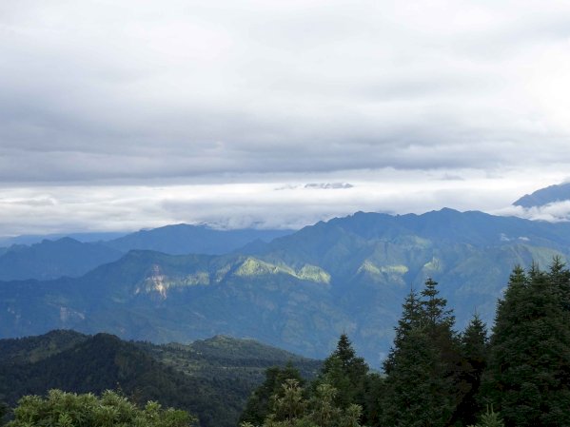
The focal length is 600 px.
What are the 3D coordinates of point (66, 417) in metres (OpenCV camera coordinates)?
(-11.68, 10.92, 32.32)

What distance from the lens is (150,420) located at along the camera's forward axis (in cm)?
3655

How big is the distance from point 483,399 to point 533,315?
30.0 feet

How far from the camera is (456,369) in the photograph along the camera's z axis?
207ft

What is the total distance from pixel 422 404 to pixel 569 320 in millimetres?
16348

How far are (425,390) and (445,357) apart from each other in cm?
957

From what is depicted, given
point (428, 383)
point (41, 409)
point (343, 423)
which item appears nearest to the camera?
point (41, 409)

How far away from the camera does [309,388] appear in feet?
260

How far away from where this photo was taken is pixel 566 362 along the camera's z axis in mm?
52333

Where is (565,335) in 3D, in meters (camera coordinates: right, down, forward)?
(24.75, 10.72, 53.08)

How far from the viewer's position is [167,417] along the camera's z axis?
3733cm

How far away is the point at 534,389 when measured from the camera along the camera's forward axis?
51445 mm

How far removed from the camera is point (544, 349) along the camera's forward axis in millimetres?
52250

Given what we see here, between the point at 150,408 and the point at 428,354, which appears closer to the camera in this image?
the point at 150,408

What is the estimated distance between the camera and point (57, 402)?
33.9 meters

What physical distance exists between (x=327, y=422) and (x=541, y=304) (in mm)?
22698

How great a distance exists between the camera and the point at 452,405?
57.2 meters

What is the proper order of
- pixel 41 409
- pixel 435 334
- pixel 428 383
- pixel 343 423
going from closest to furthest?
pixel 41 409 → pixel 343 423 → pixel 428 383 → pixel 435 334

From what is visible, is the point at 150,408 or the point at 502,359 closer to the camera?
the point at 150,408

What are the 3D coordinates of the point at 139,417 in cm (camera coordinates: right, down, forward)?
(-852, 1191, 3539)

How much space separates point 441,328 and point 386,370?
8.40 m

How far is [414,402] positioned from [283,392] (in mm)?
17815

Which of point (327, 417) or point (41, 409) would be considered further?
point (327, 417)
